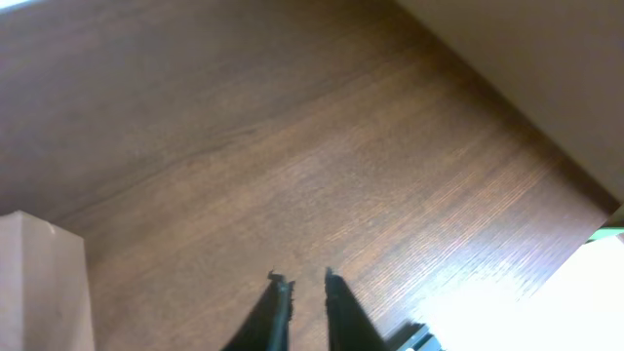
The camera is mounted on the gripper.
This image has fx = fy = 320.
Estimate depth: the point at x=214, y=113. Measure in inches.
The point at x=214, y=113 sits about 18 in away.
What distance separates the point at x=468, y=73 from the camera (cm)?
Depth: 54 cm.
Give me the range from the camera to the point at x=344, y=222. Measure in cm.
Roughly 40 cm from the viewpoint.
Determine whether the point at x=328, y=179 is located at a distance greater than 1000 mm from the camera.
nope
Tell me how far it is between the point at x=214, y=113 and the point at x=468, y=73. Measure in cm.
Somewhere around 42 cm.
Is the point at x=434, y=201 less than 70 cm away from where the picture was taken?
yep
